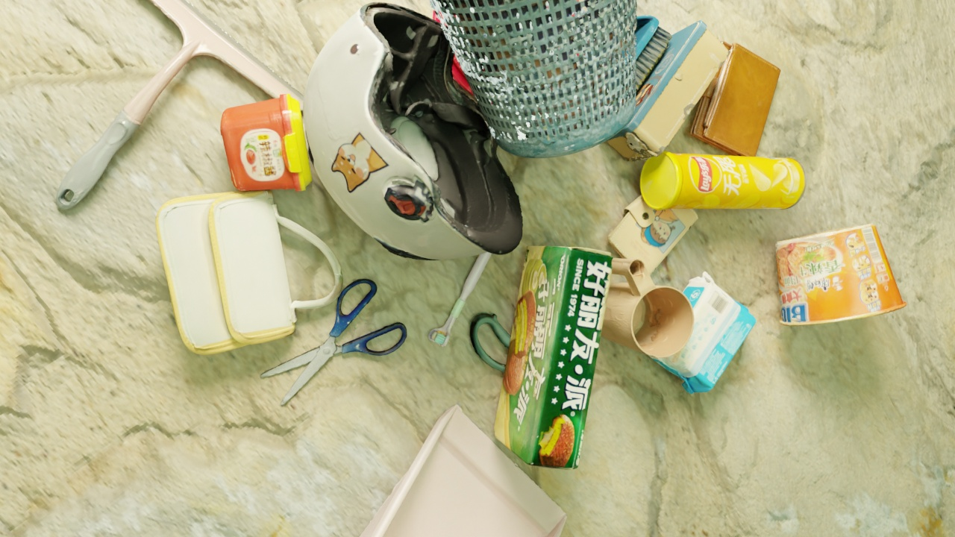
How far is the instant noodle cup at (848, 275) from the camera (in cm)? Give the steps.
Edges: (778, 290), (891, 269)
Physical size ≈ 15.1 cm
Size in pixels = √((891 - 778)² + (290 - 269)²) = 115 px
Focal length ≈ 680 px
Distance from the camera = focal length × physical size / size in pixels = 680 × 15.1 / 115 = 89.3 cm
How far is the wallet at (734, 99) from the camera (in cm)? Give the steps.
Edges: (752, 52), (720, 149)
Physical size ≈ 13.5 cm
Size in pixels = √((752 - 720)² + (149 - 52)²) = 102 px
Distance from the camera = focal length × physical size / size in pixels = 680 × 13.5 / 102 = 90.0 cm
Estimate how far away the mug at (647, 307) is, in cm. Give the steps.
Edges: (640, 260), (640, 352)
Physical size ≈ 11.2 cm
Size in pixels = 352 - 260 = 92 px
Distance from the camera = focal length × physical size / size in pixels = 680 × 11.2 / 92 = 82.8 cm
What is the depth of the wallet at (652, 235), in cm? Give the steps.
Edges: (694, 211), (645, 271)
Physical size ≈ 10.0 cm
Size in pixels = √((694 - 645)² + (271 - 211)²) = 77 px
Distance from the camera = focal length × physical size / size in pixels = 680 × 10.0 / 77 = 88.3 cm
